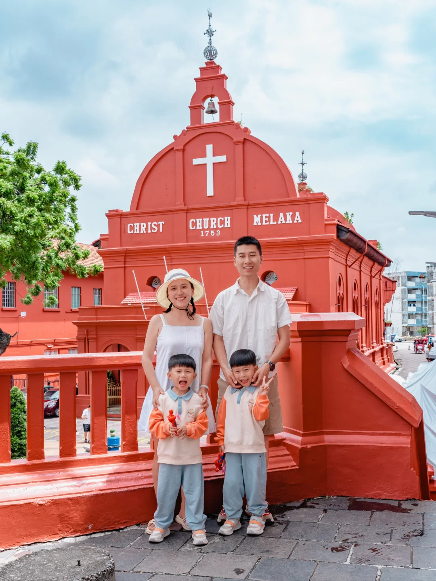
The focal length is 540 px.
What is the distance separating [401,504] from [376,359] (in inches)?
1001

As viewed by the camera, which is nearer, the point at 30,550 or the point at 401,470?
the point at 30,550

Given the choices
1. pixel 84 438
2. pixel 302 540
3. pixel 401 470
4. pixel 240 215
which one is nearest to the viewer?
pixel 302 540

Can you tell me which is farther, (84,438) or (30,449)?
(84,438)

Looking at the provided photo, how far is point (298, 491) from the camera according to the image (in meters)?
4.09

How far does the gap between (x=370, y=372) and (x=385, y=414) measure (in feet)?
1.11

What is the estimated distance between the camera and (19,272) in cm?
1720

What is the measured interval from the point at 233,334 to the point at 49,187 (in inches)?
578

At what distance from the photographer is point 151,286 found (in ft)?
73.2

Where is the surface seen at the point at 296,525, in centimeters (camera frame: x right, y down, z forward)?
(52, 156, 361)

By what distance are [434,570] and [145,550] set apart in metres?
1.64

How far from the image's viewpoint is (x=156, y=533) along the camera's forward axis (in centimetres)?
340

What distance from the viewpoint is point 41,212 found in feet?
54.4

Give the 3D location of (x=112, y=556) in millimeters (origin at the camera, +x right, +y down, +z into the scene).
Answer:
(-604, 1519, 3105)

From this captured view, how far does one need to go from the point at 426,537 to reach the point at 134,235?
20.0 metres

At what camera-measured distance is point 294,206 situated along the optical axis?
66.6ft

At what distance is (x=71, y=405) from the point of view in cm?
384

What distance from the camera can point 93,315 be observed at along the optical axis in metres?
20.0

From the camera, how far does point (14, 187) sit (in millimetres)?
16609

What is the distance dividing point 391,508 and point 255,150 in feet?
60.7

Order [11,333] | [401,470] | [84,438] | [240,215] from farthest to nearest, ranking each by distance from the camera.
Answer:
[11,333]
[240,215]
[84,438]
[401,470]

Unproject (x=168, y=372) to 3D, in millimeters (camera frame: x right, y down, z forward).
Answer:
(-314, 522, 3477)

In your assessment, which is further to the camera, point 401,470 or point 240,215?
point 240,215
